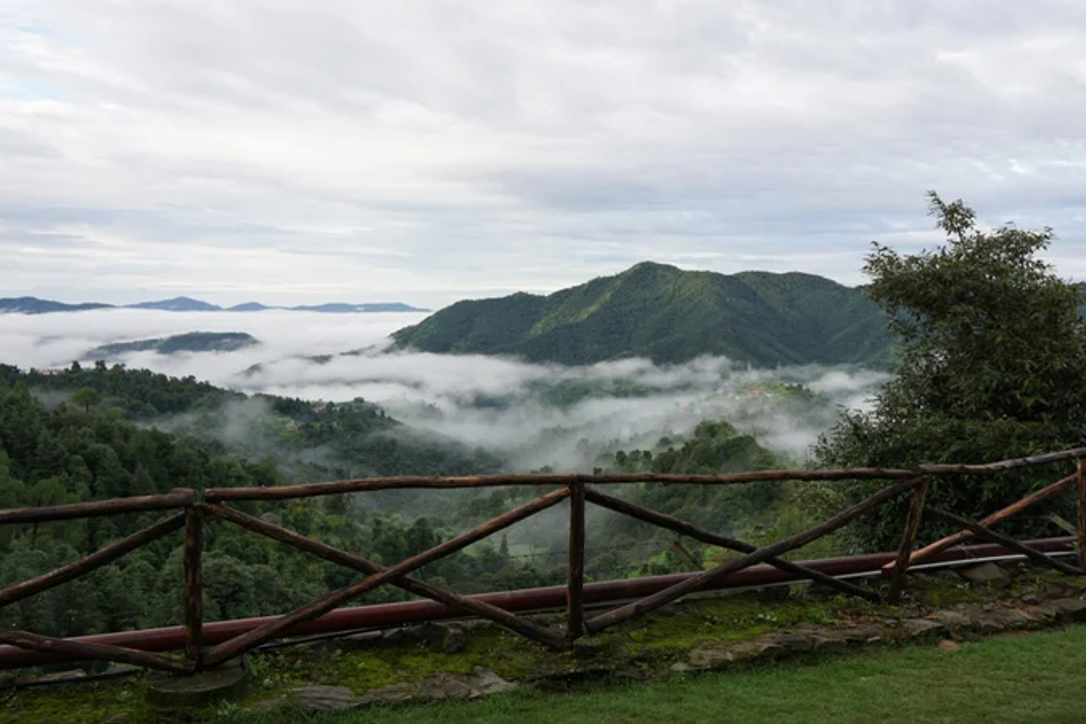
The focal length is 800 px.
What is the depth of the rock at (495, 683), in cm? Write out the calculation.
Edges: (471, 683), (516, 683)
Physical size: about 25.7 cm
Apparent size = 516 - 471 = 45 px
Distance from the camera = focal length * physical size / apparent size = 800 * 25.7 / 45 = 456.9 cm
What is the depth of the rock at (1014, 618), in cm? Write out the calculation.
Edges: (988, 623), (1033, 618)
Physical size: about 32.9 cm
Apparent size = sqrt((1033 - 988)^2 + (623 - 618)^2) = 45 px
Distance from the camera = focal length * physical size / apparent size = 800 * 32.9 / 45 = 584.9 cm
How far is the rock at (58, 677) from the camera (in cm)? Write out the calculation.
Edges: (37, 681), (84, 672)
Physical size: about 26.4 cm
Apparent size = sqrt((84 - 37)^2 + (681 - 672)^2) = 48 px
Distance from the camera = focal length * physical size / apparent size = 800 * 26.4 / 48 = 440.0 cm
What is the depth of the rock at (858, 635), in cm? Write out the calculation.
Edges: (840, 639), (883, 631)
Physical size: about 29.1 cm
Apparent size = sqrt((883 - 840)^2 + (639 - 631)^2) = 44 px
Distance from the camera = focal length * physical size / apparent size = 800 * 29.1 / 44 = 529.1 cm
